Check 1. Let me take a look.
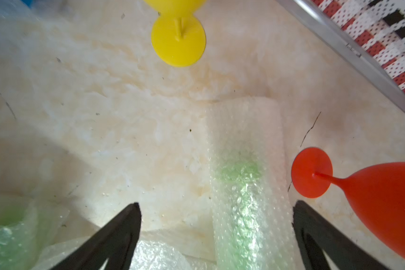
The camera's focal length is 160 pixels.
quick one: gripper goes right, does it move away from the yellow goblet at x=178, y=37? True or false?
true
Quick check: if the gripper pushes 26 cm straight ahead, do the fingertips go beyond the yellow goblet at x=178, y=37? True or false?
true
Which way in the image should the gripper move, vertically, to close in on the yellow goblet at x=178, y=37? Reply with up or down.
up
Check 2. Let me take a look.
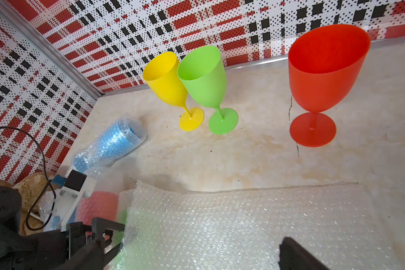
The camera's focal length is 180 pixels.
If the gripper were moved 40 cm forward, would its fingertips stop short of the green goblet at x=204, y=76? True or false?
false
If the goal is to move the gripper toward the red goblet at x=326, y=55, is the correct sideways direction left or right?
right
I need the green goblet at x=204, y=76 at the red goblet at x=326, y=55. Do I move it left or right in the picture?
right
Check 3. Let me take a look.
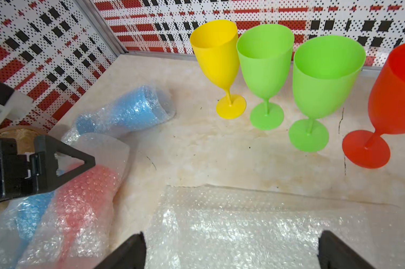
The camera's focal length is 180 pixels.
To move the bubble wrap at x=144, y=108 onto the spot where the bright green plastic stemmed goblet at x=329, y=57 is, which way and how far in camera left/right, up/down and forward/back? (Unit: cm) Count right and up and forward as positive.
[32.8, 4.1, -13.5]
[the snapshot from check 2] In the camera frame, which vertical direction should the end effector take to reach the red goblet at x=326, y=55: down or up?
up
